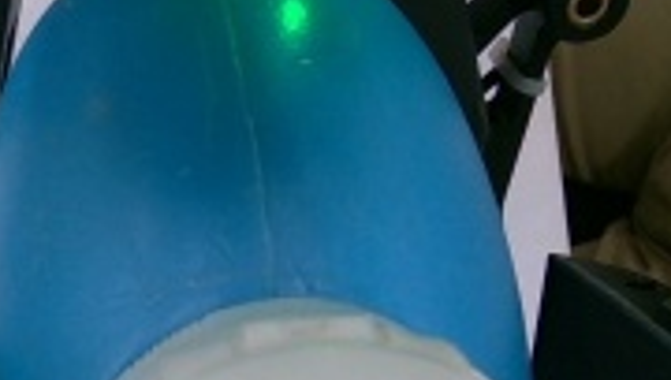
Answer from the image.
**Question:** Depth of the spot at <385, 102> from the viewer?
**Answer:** 8.4 cm

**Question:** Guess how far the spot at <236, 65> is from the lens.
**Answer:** 8.0 cm

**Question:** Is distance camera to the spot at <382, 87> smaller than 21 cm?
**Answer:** Yes

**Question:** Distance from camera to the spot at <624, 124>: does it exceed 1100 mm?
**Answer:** No

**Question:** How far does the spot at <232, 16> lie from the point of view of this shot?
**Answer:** 8.3 cm

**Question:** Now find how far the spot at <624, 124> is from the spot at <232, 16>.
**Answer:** 43.6 cm

